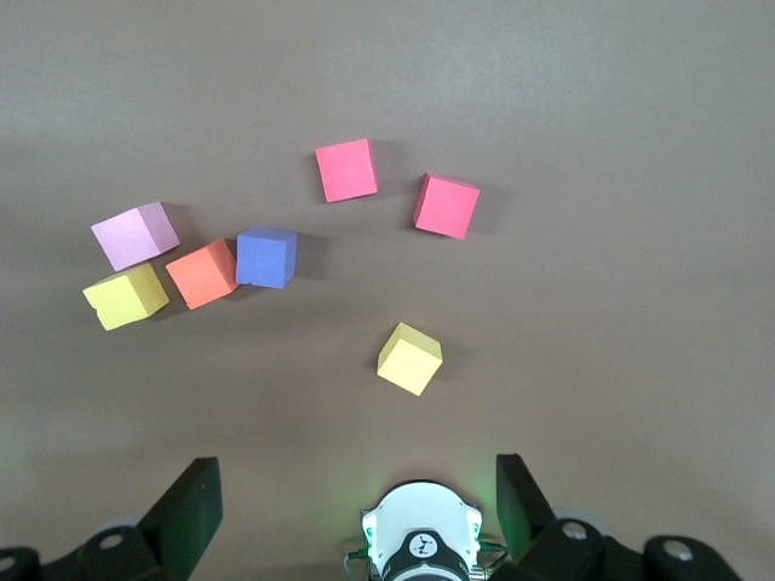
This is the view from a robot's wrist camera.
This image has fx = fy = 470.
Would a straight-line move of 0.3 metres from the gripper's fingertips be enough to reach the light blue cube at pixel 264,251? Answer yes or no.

No.

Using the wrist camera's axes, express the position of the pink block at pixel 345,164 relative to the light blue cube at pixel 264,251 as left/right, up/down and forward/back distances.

Right: 0.10 metres, up: 0.09 metres, back: 0.03 metres.

